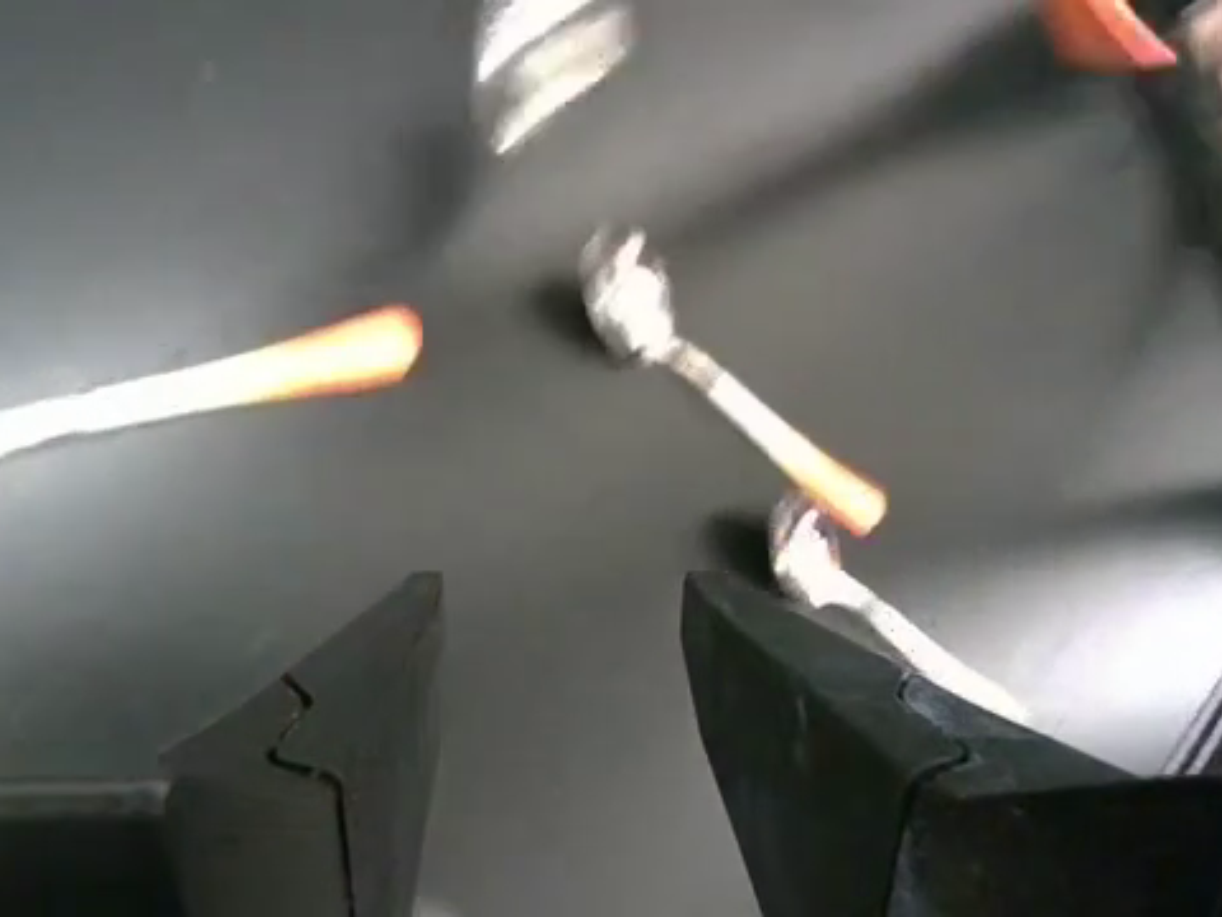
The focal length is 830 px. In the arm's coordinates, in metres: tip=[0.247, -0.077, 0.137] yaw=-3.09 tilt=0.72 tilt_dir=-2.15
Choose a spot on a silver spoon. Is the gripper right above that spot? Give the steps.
Silver spoon: pixel (803, 546)
Spot straight below the gripper: (294, 630)
Offset right in the image ≈ 0.182 m
Offset up in the image ≈ 0.032 m
Image right, in the arm's axes = (cos(yaw), sin(yaw)) = (cos(-3.09), sin(-3.09)) = (-0.999, -0.052)
Image up, in the arm's axes = (-sin(yaw), cos(yaw)) = (0.052, -0.999)
Move = offset right · image right + offset up · image up = 0.182 · (-0.999, -0.052) + 0.032 · (0.052, -0.999) = (-0.180, -0.041) m
New position = tip + move = (0.247, -0.077) + (-0.180, -0.041) = (0.067, -0.118) m
Length of the move = √((-0.180)² + (-0.041)²) = 0.185 m
Lined up (within 0.02 m)? 0.185 ≥ 0.02, so no
